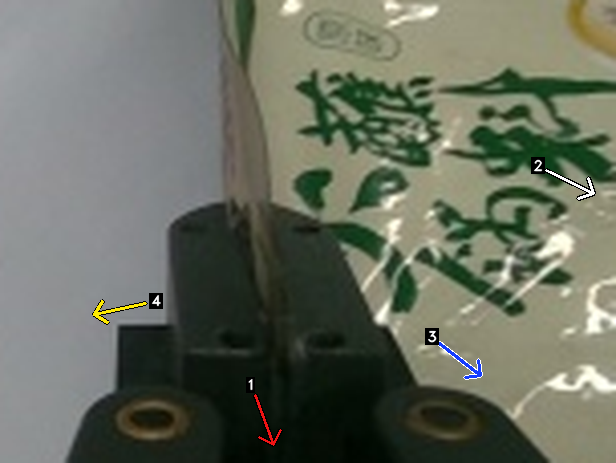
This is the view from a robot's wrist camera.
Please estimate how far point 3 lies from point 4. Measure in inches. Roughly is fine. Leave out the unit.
2
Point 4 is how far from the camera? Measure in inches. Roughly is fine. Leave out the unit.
5
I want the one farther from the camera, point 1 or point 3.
point 3
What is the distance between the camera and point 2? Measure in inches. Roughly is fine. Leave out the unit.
6
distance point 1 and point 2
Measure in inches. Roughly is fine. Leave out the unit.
3
